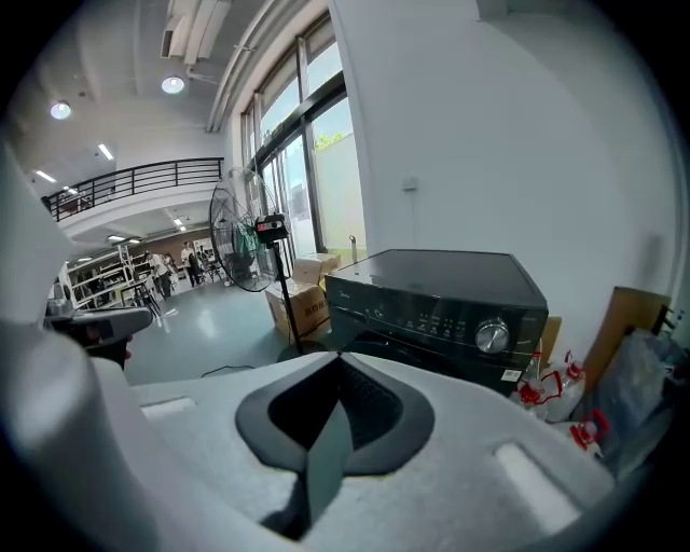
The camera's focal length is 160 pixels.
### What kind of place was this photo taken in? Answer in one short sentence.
It is a large, bright indoor hall with tall windows, white walls and a railed upper level.

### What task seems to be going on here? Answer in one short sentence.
The gripper is facing a dark front-loading appliance, perhaps to operate it, but the exact task isn't clear.

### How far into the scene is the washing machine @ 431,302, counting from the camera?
I'd estimate 300 millimeters.

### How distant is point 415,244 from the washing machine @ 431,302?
Around 801 millimeters.

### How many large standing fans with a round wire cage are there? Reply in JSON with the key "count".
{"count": 1}

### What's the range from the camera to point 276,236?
That's 898 millimeters.

